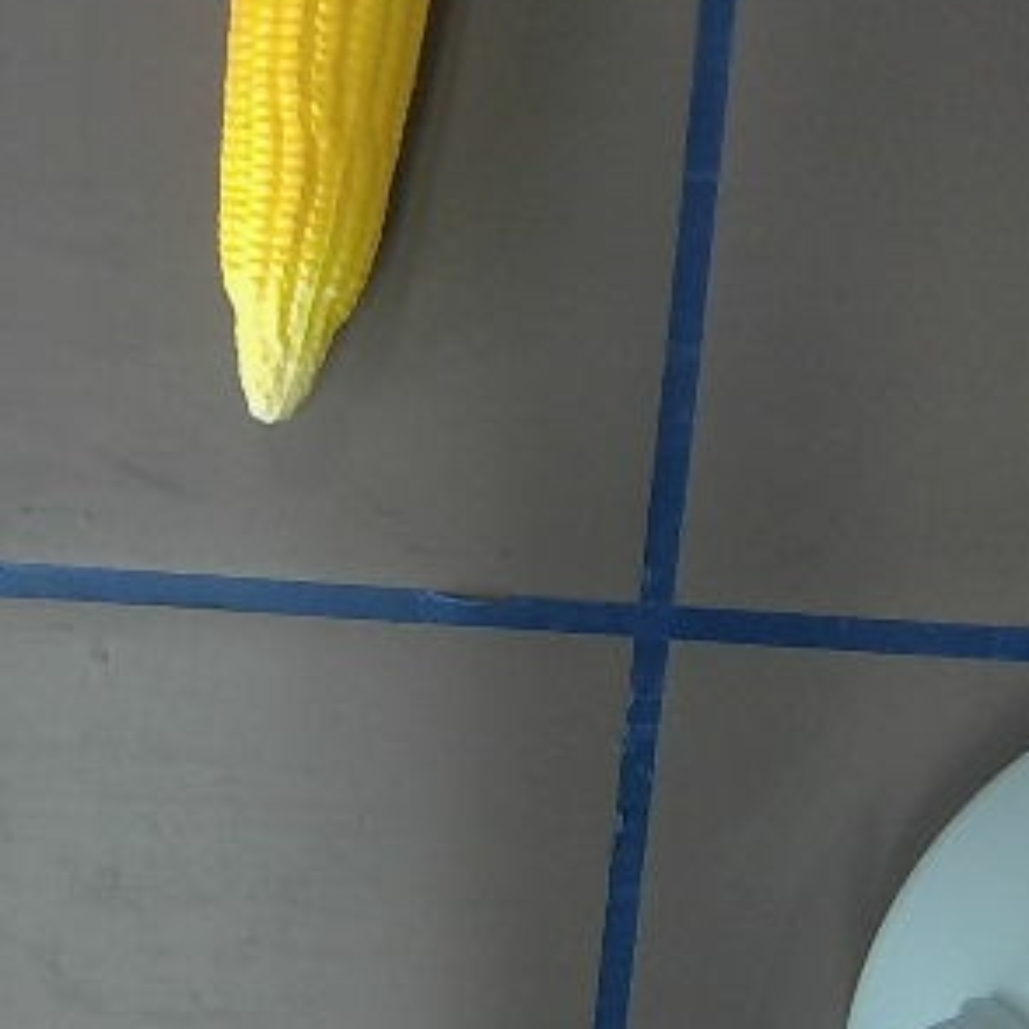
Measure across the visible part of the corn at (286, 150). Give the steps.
Actual size ~ 4.3 cm
Edges: (221, 145), (392, 160)
Size in pixels = sqrt((392 - 221)**2 + (160 - 145)**2) = 172 px
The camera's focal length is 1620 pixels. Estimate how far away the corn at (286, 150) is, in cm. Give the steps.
Depth = focal length * actual size / size in pixels = 1620 * 4.3 / 172 = 40.5 cm
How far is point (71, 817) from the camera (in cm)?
47.4
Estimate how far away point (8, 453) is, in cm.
45.3
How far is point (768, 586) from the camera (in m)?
0.46
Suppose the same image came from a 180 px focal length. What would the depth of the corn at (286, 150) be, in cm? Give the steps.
Depth = focal length * actual size / size in pixels = 180 * 4.3 / 172 = 4.5 cm
